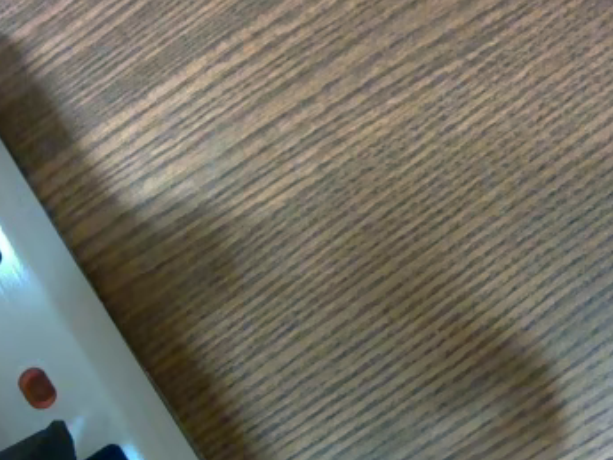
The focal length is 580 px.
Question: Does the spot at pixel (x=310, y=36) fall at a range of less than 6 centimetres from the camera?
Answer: No.

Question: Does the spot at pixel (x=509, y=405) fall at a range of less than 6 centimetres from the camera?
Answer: No.

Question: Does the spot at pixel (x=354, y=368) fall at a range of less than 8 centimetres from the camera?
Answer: No.

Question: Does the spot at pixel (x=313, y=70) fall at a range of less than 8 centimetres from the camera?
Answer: No.

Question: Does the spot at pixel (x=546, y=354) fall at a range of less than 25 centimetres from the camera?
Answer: Yes.

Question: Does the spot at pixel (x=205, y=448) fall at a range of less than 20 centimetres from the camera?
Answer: Yes.

